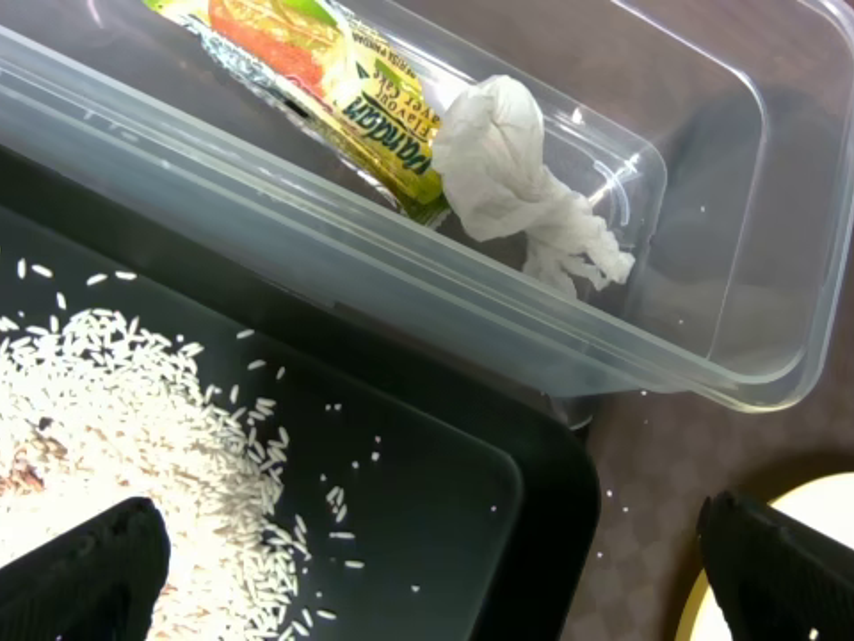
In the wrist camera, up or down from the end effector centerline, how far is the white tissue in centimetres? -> up by 2.5 cm
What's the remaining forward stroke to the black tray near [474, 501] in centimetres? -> ~9.3 cm
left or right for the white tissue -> right
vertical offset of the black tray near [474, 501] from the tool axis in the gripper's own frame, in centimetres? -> down by 8.2 cm
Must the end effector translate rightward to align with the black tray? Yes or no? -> yes
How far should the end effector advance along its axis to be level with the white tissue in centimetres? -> ~12.1 cm
